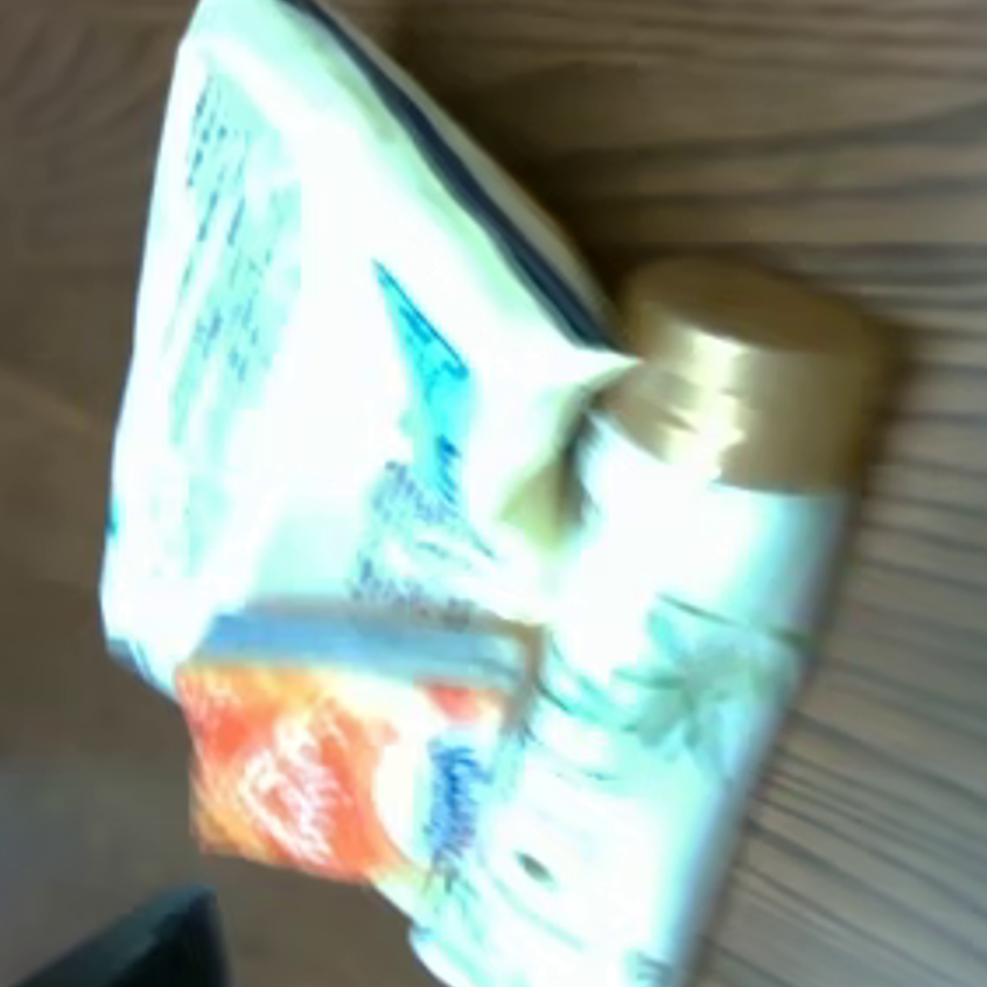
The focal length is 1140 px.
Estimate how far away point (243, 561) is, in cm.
26.6
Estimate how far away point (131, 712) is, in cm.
40.7
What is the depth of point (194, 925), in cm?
9.0
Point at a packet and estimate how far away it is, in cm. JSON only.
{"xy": [376, 358], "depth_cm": 24.3}
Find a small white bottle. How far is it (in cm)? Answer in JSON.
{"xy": [719, 460], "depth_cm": 19.8}
